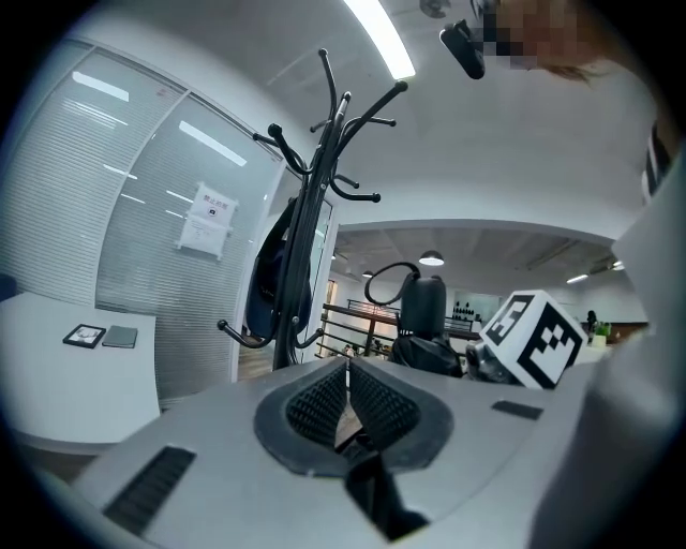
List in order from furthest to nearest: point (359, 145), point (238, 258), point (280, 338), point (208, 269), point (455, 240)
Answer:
point (455, 240) → point (359, 145) → point (238, 258) → point (208, 269) → point (280, 338)

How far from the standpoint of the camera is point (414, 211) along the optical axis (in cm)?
172.9

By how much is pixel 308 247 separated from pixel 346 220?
83.47 inches

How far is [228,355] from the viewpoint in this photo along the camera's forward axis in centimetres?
117.1

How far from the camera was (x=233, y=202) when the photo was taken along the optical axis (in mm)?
1092

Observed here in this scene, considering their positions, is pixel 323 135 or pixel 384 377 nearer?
pixel 384 377

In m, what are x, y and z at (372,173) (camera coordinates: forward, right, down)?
(2.114, 0.424, -1.483)

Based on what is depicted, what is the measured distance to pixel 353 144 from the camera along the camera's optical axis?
84.13 inches

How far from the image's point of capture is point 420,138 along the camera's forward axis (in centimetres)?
173.4

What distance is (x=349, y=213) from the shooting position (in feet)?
7.38

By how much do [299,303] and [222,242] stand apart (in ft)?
4.01

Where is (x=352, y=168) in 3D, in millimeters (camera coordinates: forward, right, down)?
(2325, 140, -1703)

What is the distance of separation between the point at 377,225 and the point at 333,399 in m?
2.17

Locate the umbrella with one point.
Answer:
(422,312)

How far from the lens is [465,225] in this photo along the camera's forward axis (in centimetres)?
148.6

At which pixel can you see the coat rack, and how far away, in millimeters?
[312, 204], 286 millimeters

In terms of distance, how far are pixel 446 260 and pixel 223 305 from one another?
4.12 metres

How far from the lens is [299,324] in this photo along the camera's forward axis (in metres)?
0.28

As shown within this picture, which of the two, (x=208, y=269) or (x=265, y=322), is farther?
(x=208, y=269)
